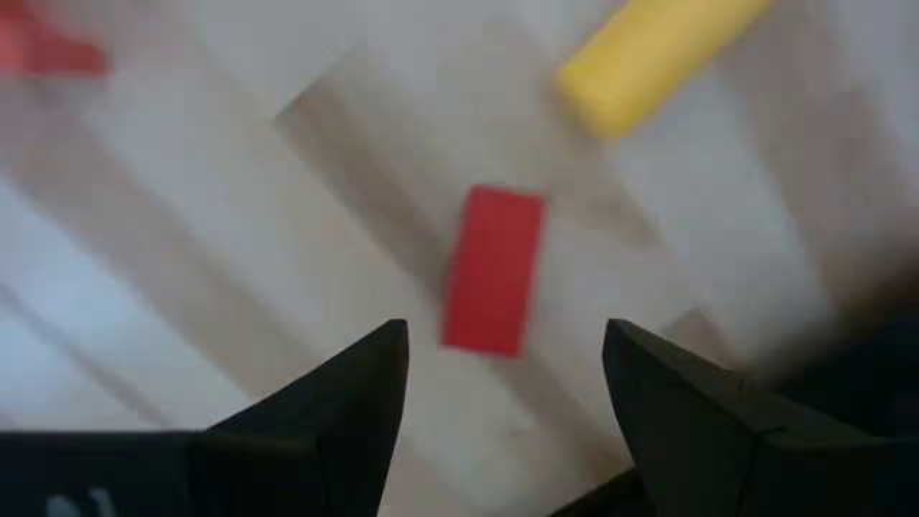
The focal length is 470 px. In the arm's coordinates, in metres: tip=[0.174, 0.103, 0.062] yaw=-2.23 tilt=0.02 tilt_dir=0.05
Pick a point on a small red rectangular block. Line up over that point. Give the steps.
Small red rectangular block: pixel (491, 269)
Where the gripper would land: (496, 247)
Gap right in the image ≈ -0.002 m
Gap up in the image ≈ -0.008 m
Image right, in the arm's axes = (cos(yaw), sin(yaw)) = (cos(-2.23), sin(-2.23)) = (-0.612, -0.790)
Image up, in the arm's axes = (-sin(yaw), cos(yaw)) = (0.790, -0.612)
Move = gap right × image right + gap up × image up = -0.002 × (-0.612, -0.790) + (-0.008) × (0.790, -0.612) = (-0.005, 0.006) m
Target = tip + move = (0.174, 0.103) + (-0.005, 0.006) = (0.169, 0.109) m
Distance to move = √((-0.005)² + 0.006²) = 0.008 m
Lined up before moving (within 0.02 m)? 0.008 < 0.02, so yes
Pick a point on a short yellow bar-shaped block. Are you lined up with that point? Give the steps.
Short yellow bar-shaped block: pixel (664, 59)
Where the gripper would land: (496, 247)
Gap right in the image ≈ 0.046 m
Gap up in the image ≈ 0.065 m
Image right, in the arm's axes = (cos(yaw), sin(yaw)) = (cos(-2.23), sin(-2.23)) = (-0.612, -0.790)
Image up, in the arm's axes = (-sin(yaw), cos(yaw)) = (0.790, -0.612)
Move = gap right × image right + gap up × image up = 0.046 × (-0.612, -0.790) + 0.065 × (0.790, -0.612) = (0.023, -0.076) m
Target = tip + move = (0.174, 0.103) + (0.023, -0.076) = (0.197, 0.027) m
Distance to move = √(0.023² + (-0.076)²) = 0.079 m
Lined up (within 0.02 m)? 0.079 ≥ 0.02, so no
